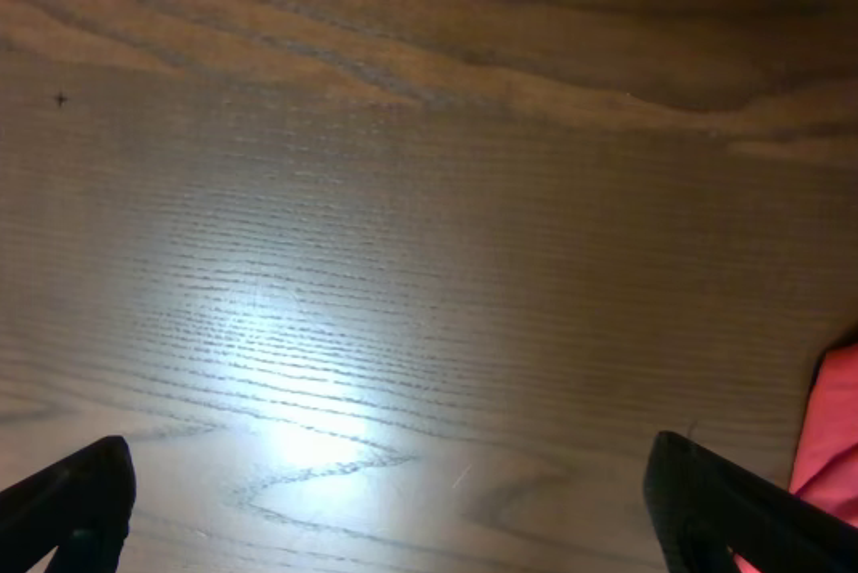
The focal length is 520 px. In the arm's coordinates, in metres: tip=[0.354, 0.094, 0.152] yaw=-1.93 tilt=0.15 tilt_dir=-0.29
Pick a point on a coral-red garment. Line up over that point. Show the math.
Coral-red garment: at (847, 467)
Where the gripper would land: (390, 265)
Gap right in the image ≈ 0.242 m
Gap up in the image ≈ -0.104 m
Image right, in the arm's axes = (cos(yaw), sin(yaw)) = (cos(-1.93), sin(-1.93)) = (-0.352, -0.936)
Image up, in the arm's axes = (-sin(yaw), cos(yaw)) = (0.936, -0.352)
Move = gap right × image right + gap up × image up = 0.242 × (-0.352, -0.936) + (-0.104) × (0.936, -0.352) = (-0.183, -0.190) m
Target = tip + move = (0.354, 0.094) + (-0.183, -0.190) = (0.171, -0.096) m
Length of the move = √((-0.183)² + (-0.190)²) = 0.264 m
Already lined up (within 0.02 m)? 0.264 ≥ 0.02, so no
